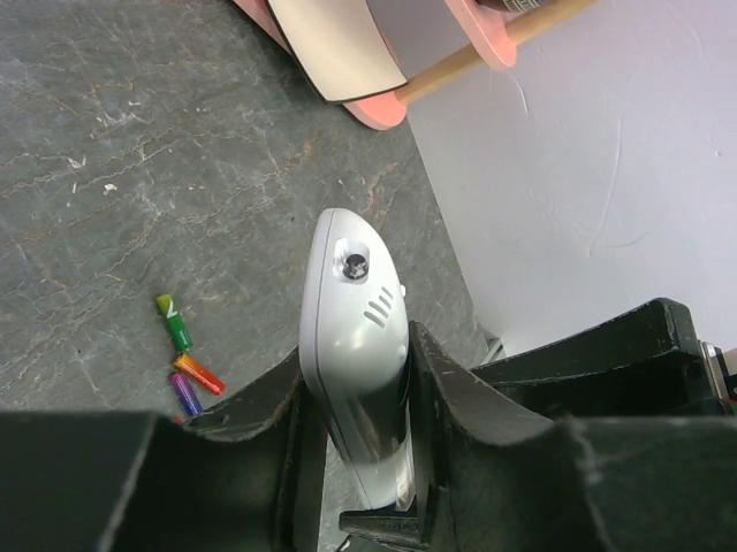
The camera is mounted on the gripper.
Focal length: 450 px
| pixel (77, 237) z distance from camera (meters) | 0.292 |
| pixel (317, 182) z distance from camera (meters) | 0.501 |
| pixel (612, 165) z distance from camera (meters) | 0.630 |
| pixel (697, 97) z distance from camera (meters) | 0.560 |
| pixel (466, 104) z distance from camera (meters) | 0.696 |
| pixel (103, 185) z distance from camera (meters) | 0.313 |
